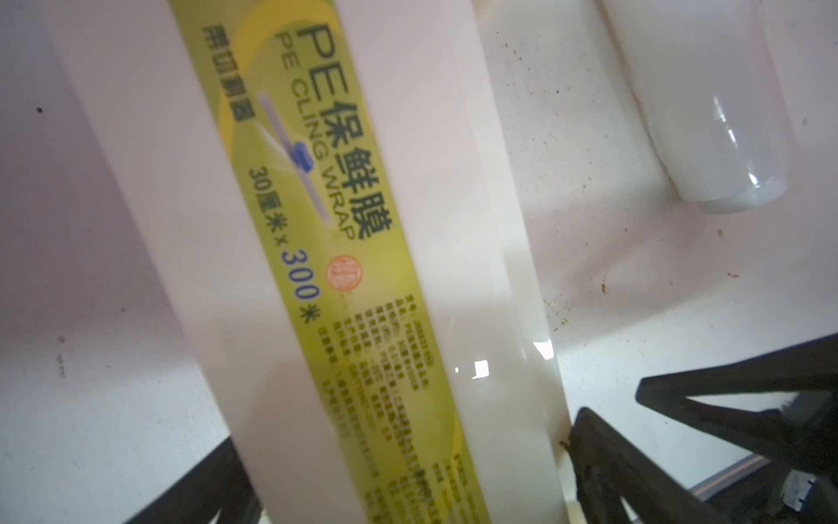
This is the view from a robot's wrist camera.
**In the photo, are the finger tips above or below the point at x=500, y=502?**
above

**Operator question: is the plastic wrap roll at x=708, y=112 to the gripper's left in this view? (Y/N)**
N

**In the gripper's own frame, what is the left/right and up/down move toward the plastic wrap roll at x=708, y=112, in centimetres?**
right by 16.1 cm, up by 8.2 cm

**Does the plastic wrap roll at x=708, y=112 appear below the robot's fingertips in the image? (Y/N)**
N

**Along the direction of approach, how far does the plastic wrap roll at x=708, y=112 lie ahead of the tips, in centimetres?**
11.7 cm

